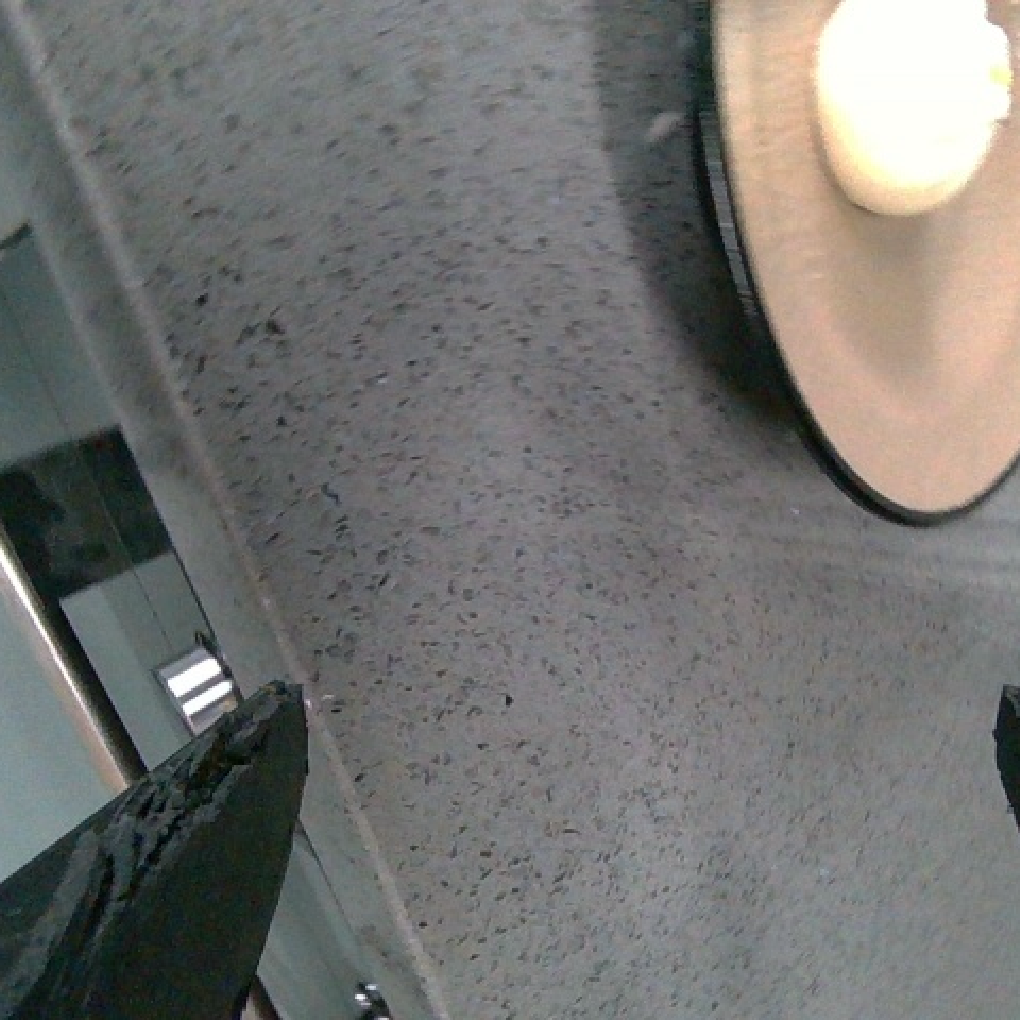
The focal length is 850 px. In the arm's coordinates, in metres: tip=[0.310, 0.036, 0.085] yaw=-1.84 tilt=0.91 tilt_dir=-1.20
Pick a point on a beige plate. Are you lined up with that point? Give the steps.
Beige plate: at (921, 328)
Going straight down, the gripper lands at: (295, 627)
Error right in the image ≈ 0.183 m
Error up in the image ≈ 0.078 m
Image right, in the arm's axes = (cos(yaw), sin(yaw)) = (cos(-1.84), sin(-1.84)) = (-0.266, -0.964)
Image up, in the arm's axes = (-sin(yaw), cos(yaw)) = (0.964, -0.266)
Move = error right * image right + error up * image up = 0.183 * (-0.266, -0.964) + 0.078 * (0.964, -0.266) = (0.027, -0.197) m
Goal = tip + move = (0.310, 0.036) + (0.027, -0.197) = (0.337, -0.161) m
Distance to move = sqrt(0.027^2 + (-0.197)^2) = 0.199 m
Lined up (within 0.02 m)? 0.199 >= 0.02, so no
